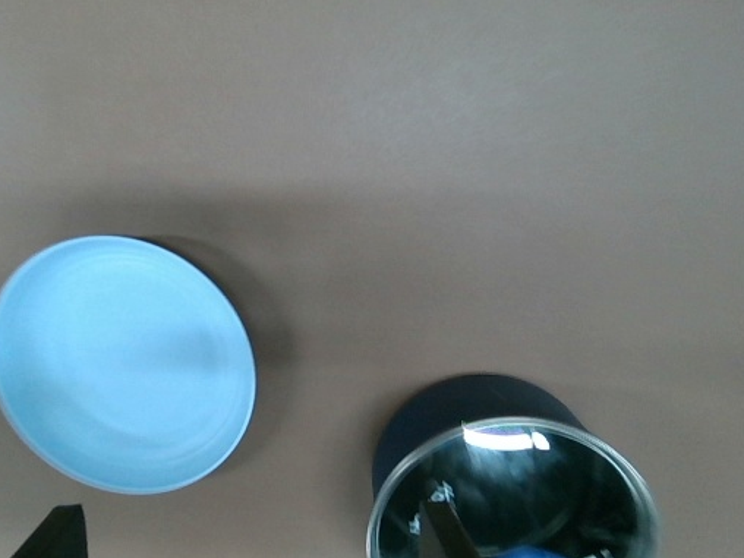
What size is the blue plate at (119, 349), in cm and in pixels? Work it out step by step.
Actual size: about 19.6 cm
Edges: (22, 266), (220, 463)
Size in the image = sqrt((220 - 22)^2 + (463 - 266)^2) = 279 px
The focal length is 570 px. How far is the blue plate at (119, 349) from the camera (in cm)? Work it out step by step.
Depth = focal length * actual size / size in the image = 570 * 19.6 / 279 = 40.0 cm
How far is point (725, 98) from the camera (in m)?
0.339
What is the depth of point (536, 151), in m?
0.359
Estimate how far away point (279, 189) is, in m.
0.383
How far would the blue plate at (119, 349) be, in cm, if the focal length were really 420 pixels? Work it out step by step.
Depth = focal length * actual size / size in the image = 420 * 19.6 / 279 = 29.5 cm
